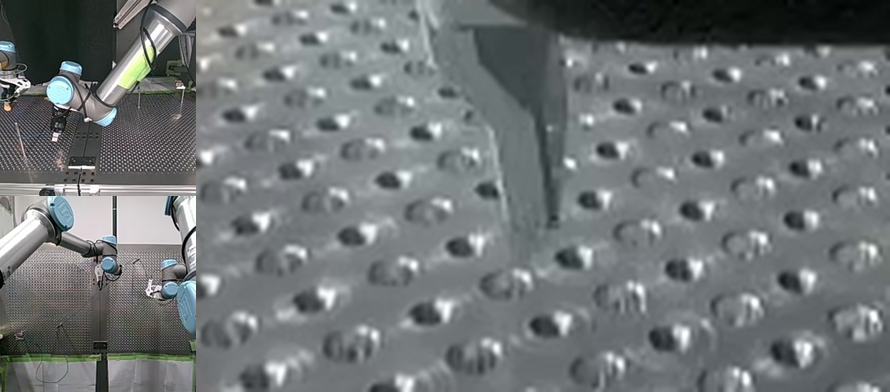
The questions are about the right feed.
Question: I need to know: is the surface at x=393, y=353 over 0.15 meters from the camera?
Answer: Yes.

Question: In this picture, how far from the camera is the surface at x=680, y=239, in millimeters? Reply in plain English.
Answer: The surface at x=680, y=239 sits 227 millimeters from the camera.

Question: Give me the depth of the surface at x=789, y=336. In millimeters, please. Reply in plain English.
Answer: Relative to the camera, the surface at x=789, y=336 sits at a depth of 202 millimeters.

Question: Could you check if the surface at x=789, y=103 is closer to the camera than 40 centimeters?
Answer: Yes.

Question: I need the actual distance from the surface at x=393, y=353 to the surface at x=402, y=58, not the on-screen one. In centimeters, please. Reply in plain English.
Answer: The distance of the surface at x=393, y=353 from the surface at x=402, y=58 is about 10.9 centimeters.

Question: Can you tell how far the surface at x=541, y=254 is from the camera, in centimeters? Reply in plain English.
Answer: The distance from the camera to the surface at x=541, y=254 is 22.4 centimeters.

